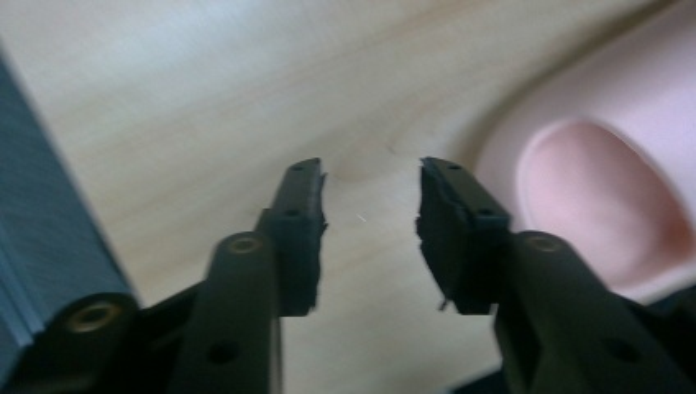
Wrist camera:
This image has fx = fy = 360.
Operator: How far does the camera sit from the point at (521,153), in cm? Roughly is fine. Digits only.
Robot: 18
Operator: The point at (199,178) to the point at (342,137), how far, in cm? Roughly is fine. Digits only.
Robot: 8
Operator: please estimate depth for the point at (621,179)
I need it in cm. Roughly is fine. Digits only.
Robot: 18
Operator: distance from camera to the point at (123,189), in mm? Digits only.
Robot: 183
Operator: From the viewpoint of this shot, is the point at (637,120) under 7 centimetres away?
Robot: no
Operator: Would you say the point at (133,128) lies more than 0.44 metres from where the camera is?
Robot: no
